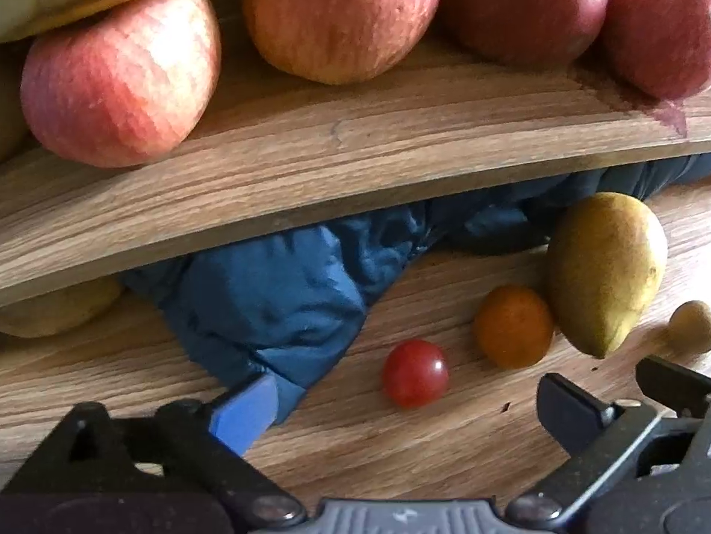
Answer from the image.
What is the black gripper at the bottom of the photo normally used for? It is used for grasping and picking up objects.
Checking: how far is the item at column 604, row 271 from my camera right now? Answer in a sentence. The camera is 15.2 centimeters from the item at column 604, row 271.
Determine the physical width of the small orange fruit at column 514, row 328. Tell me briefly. Maybe 3.2 centimeters.
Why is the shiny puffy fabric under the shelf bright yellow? The shiny puffy fabric isn't yellow; it is dark blue.
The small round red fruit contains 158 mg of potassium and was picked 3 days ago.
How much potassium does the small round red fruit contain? The small round red fruit contains 158 mg of potassium.
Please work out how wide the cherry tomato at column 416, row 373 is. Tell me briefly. About 2.4 centimeters, judging by the image.
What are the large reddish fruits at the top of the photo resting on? A wooden shelf
